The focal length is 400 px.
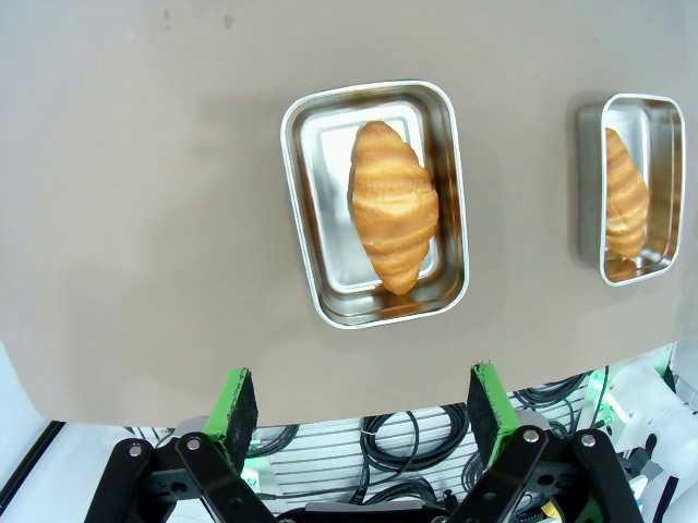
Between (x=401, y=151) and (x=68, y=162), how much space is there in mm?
310

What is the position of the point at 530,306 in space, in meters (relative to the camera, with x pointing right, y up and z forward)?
(0.193, -0.042, 0.389)

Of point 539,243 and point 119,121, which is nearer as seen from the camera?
point 119,121

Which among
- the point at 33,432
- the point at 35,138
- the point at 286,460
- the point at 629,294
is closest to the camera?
the point at 35,138

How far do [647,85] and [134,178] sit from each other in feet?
1.759

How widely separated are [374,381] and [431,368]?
0.062 meters

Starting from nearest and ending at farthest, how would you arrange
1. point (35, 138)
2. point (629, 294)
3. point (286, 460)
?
point (35, 138), point (629, 294), point (286, 460)

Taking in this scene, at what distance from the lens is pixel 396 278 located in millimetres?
330

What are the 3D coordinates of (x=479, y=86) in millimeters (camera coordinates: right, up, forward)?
(115, 159, 311)

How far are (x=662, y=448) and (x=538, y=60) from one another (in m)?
0.624

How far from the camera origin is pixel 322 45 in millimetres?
292

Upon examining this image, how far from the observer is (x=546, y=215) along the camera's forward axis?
1.167 ft

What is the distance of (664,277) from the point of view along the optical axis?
0.395 metres

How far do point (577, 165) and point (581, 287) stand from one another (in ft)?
0.446

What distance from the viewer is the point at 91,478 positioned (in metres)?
1.137

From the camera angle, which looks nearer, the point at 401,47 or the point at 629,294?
the point at 401,47

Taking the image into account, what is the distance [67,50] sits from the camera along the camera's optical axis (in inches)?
10.44

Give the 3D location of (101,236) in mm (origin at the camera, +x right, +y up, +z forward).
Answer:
(-238, 29, 330)

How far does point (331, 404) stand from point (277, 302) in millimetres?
133

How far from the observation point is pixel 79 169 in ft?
1.004

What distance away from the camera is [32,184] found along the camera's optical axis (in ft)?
0.999

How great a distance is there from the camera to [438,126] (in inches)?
11.55
